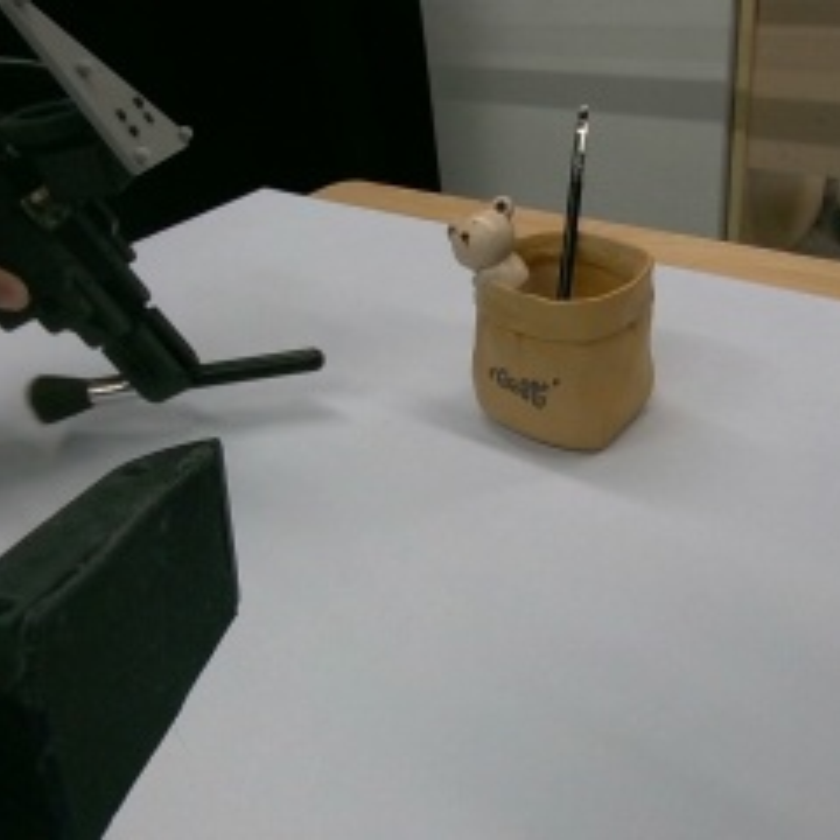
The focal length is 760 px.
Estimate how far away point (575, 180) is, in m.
0.35
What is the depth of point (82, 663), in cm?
6.2
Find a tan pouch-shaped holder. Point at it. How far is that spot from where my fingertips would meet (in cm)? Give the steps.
Where the fingertips would meet: pixel (569, 464), depth ≈ 11.2 cm
Tan pouch-shaped holder: pixel (565, 369), depth ≈ 31.7 cm
Ahead = object depth − fingertip depth = 31.7 − 11.2 = 20.5 cm
Right of the fingertips ≈ 1.4 cm
Down from the fingertips ≈ -2.7 cm
Total distance = √(ahead² + right² + down²) = √(20.5² + 1.4² + (-2.7)²) = 20.7 cm
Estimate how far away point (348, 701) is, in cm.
24.7
